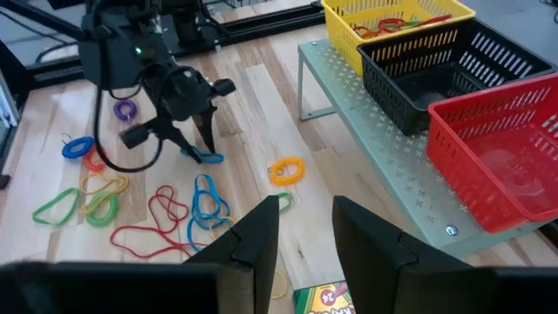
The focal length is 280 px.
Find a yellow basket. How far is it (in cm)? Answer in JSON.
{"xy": [350, 13], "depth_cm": 39.0}
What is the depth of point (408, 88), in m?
0.356
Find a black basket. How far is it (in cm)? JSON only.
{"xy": [442, 62], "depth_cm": 36.0}
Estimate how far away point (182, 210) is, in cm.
41.0
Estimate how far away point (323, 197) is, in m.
0.412
